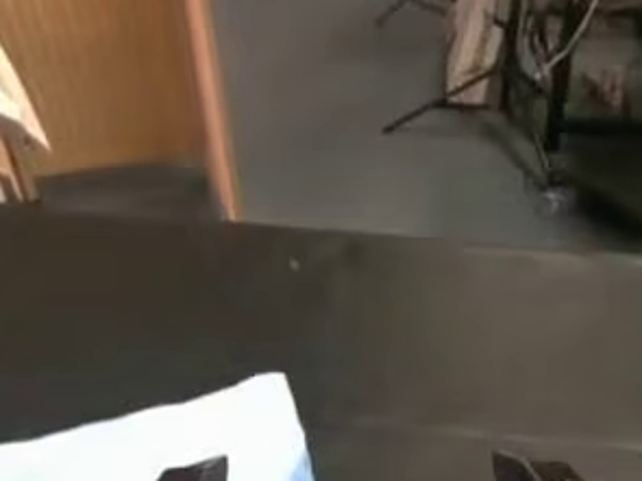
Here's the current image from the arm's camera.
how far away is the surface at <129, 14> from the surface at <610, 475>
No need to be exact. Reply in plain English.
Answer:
Between the surface at <610, 475> and the surface at <129, 14>, the distance is 172 cm.
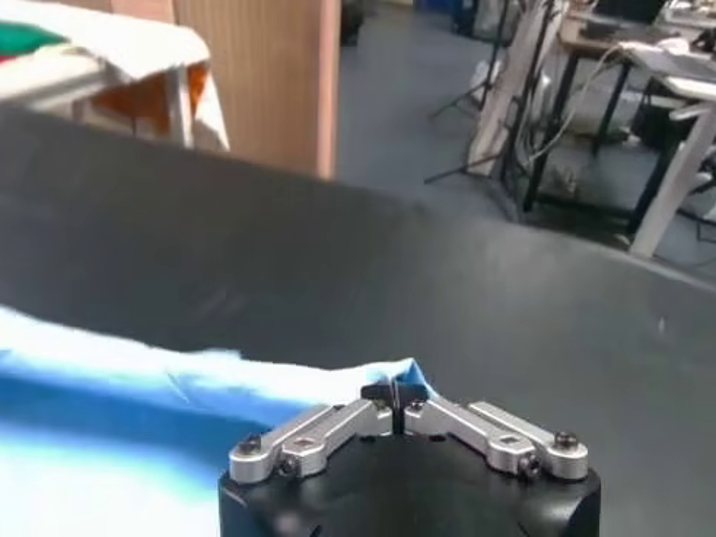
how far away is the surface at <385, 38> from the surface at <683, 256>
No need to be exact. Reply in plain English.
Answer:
Between the surface at <683, 256> and the surface at <385, 38>, the distance is 407 cm.
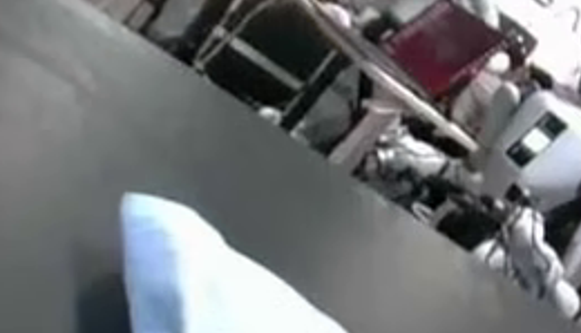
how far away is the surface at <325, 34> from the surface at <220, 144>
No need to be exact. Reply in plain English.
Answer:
Between the surface at <220, 144> and the surface at <325, 34>, the distance is 160 cm.
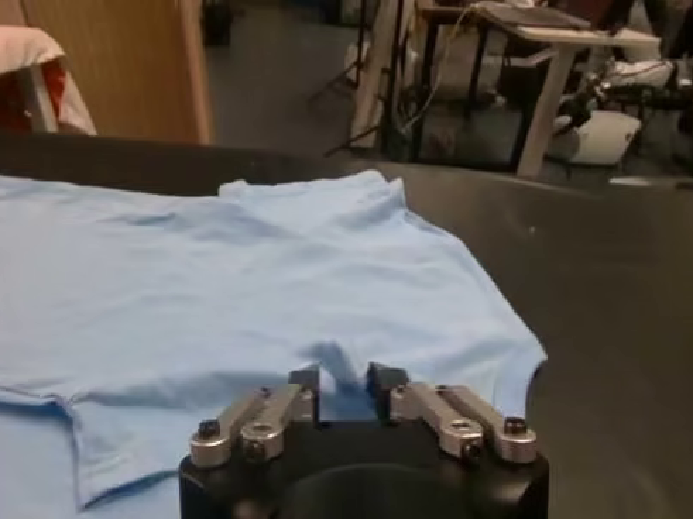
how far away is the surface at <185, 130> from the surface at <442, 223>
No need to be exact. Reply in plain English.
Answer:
Between the surface at <442, 223> and the surface at <185, 130>, the distance is 176 cm.
